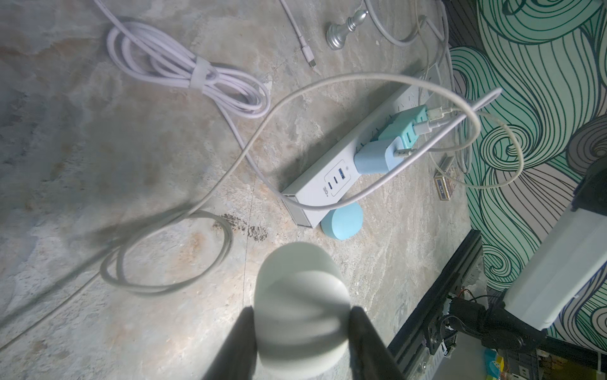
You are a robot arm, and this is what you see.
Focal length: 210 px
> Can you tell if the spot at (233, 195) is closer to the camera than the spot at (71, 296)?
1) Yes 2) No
2
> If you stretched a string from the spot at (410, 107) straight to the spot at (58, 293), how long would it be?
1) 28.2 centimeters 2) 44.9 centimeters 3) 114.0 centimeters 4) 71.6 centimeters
2
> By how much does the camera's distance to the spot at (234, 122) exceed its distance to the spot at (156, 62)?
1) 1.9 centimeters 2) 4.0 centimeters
2
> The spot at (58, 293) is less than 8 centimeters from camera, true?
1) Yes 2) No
2
